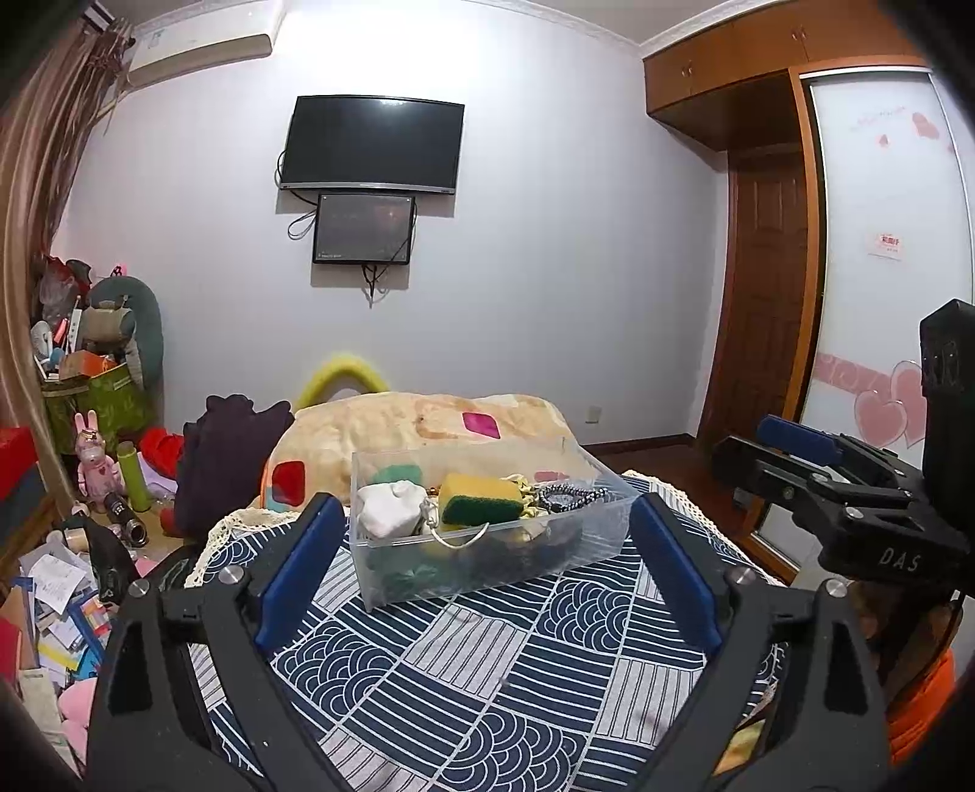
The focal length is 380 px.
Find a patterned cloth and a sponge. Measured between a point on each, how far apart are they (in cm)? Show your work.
Patterned cloth: at (462, 664), depth ≈ 21.9 cm
Sponge: at (481, 496), depth ≈ 28.0 cm
Offset in the image plane ≈ 11.8 cm
Depth offset = 28.0 - 21.9 = 6.1 cm
Total distance = √(offset in the image plane² + depth offset²) = √(11.8² + 6.1²) = 13.3 cm
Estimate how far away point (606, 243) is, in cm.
172.7
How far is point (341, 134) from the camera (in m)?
1.15
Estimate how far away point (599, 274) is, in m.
1.77
